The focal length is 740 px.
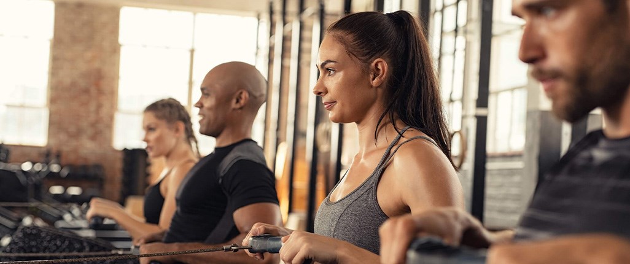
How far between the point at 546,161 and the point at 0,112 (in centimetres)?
1143

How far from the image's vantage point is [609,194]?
2.45 feet

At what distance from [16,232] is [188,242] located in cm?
117

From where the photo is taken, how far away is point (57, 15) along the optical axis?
12953mm

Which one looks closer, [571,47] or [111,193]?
[571,47]

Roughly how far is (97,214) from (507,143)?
5281mm

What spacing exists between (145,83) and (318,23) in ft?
22.0

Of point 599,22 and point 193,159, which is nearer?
point 599,22

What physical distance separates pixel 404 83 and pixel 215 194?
0.97m

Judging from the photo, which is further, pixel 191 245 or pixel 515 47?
pixel 515 47

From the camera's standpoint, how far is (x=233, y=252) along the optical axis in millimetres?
2311

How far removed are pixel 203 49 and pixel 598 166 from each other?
1294 cm

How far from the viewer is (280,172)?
368 inches

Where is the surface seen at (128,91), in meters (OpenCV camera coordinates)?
(-3.34, -0.72, 13.30)

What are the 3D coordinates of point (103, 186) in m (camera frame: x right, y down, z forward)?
(-3.74, 0.96, 13.16)

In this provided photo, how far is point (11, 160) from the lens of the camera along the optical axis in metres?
12.8

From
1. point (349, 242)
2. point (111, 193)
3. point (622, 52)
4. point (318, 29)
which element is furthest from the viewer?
point (111, 193)

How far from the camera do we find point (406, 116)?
1.70 metres

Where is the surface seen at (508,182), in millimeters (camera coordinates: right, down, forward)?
(2030, 531, 7793)

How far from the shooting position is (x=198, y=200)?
8.12 feet

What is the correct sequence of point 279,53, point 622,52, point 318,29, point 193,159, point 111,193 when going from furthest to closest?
point 111,193
point 279,53
point 318,29
point 193,159
point 622,52

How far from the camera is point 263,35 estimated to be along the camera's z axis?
1225 cm

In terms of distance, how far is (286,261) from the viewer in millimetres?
1373
